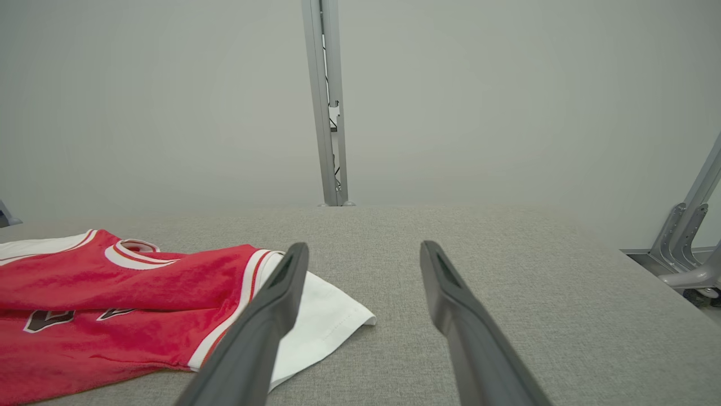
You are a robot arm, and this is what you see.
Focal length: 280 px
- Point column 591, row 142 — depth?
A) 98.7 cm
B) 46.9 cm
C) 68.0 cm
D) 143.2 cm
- C) 68.0 cm
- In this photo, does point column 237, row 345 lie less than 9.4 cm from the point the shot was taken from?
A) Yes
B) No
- A) Yes
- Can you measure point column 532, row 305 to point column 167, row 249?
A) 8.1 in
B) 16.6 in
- B) 16.6 in
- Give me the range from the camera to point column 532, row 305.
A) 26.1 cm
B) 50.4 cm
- A) 26.1 cm
